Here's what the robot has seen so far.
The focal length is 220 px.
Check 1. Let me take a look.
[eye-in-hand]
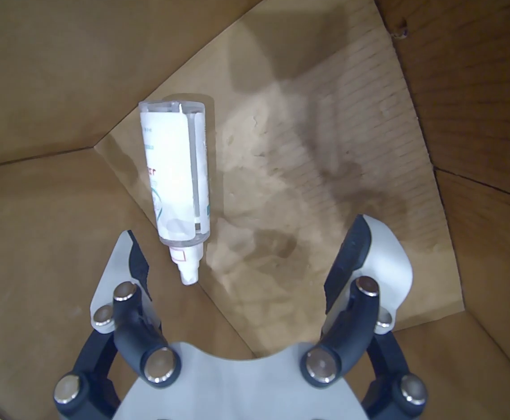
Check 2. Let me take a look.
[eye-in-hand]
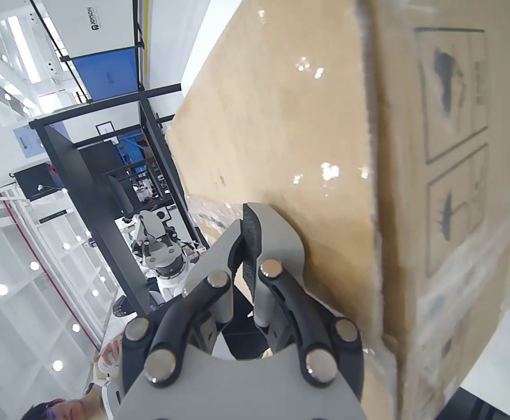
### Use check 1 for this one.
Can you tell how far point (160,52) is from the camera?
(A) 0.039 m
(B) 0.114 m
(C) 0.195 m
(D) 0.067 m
B

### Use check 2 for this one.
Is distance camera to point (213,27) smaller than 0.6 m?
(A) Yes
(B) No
A

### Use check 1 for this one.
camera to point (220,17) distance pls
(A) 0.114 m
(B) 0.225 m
A

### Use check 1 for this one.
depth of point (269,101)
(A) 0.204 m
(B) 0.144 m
B

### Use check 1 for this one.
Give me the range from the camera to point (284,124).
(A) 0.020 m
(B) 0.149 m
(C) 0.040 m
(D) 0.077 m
B

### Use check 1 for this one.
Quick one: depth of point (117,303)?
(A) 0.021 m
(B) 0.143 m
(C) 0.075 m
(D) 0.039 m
C

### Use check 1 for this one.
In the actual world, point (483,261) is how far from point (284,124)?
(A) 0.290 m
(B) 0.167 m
B

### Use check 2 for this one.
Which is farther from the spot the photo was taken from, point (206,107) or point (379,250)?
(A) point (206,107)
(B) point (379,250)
A

